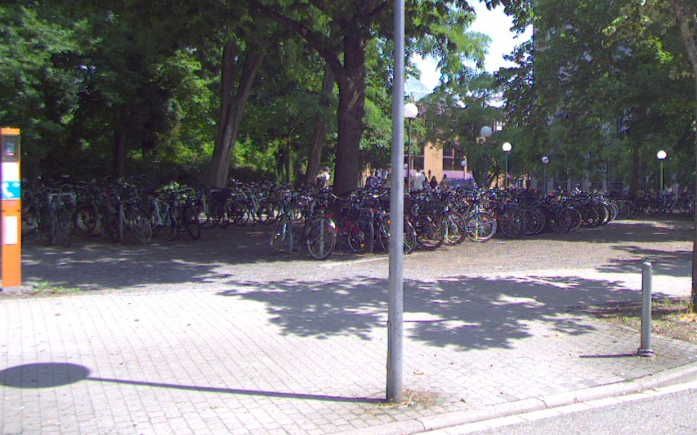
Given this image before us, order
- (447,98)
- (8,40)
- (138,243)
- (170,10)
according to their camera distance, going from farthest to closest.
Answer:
(447,98) → (8,40) → (170,10) → (138,243)

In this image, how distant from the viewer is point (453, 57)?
29.6 m

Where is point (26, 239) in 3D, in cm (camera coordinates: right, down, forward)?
(-554, 34, 1257)

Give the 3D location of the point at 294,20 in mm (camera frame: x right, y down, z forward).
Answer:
(-1166, -4184, 15135)

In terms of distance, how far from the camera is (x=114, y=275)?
8.92m

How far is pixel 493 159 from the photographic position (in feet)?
231

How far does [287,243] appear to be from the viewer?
12.3m

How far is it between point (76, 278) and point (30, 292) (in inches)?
37.6

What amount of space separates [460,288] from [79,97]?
65.4 ft

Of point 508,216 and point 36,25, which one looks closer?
point 508,216

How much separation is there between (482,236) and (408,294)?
22.0 feet

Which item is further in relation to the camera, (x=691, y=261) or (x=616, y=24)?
(x=616, y=24)

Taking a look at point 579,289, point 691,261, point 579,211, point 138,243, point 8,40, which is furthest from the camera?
point 8,40

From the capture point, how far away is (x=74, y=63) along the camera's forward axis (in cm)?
2216

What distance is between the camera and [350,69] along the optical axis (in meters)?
16.1

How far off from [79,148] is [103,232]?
21826mm

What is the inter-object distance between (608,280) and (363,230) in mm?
5504

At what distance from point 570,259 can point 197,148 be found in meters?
26.1

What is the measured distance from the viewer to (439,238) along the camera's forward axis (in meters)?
13.9

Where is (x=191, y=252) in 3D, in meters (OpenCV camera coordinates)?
(-2.43, 0.52, 11.09)

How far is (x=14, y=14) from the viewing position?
2254 cm

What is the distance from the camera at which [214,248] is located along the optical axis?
1167 centimetres
